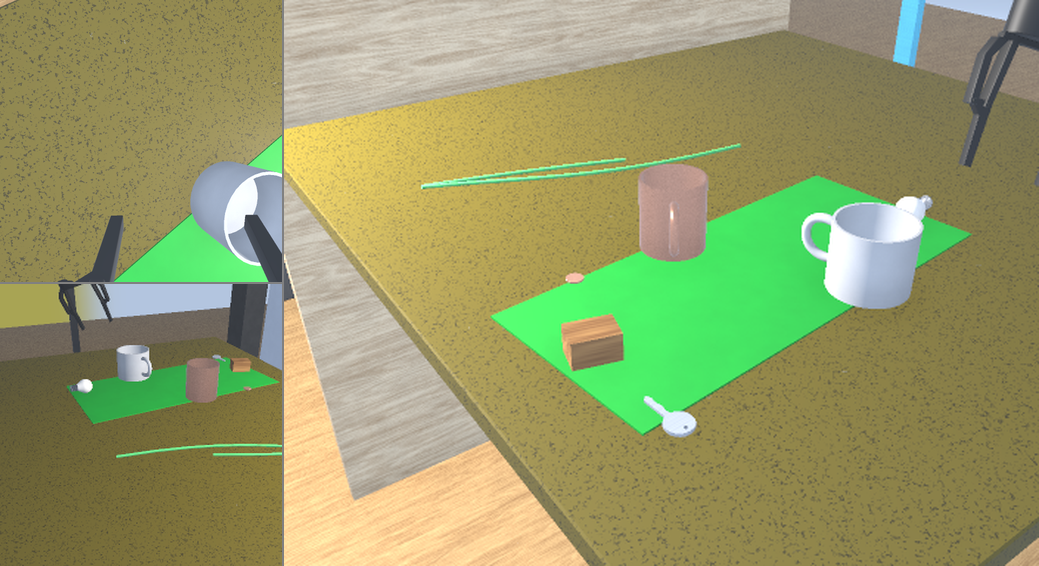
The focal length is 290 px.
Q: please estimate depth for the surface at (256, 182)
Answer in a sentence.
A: The distance from the camera to the surface at (256, 182) is 34.1 centimetres.
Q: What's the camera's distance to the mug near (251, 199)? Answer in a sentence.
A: The depth at the mug near (251, 199) is 34.5 centimetres.
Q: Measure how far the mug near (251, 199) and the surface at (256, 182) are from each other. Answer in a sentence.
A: A straight line from the mug near (251, 199) to the surface at (256, 182) would be 2.2 centimetres long.
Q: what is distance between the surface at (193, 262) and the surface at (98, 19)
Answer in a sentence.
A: The segment joining the surface at (193, 262) and the surface at (98, 19) has a length of 28.4 centimetres.
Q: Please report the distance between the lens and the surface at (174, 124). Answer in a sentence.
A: The estimated depth of the surface at (174, 124) from the camera is 32.3 centimetres.
